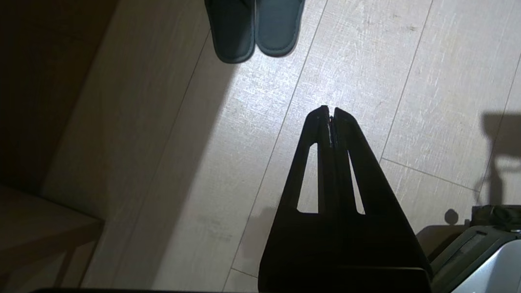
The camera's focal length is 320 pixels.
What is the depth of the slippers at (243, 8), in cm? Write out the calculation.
Actual size ≈ 18.7 cm
Opposite edges: (205, 8), (303, 8)
Apparent size = 303 - 205 = 98 px
Depth = focal length · actual size / apparent size = 320 · 18.7 / 98 = 61.1 cm
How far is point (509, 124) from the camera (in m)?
0.60
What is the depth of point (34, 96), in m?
0.61
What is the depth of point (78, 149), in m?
0.60
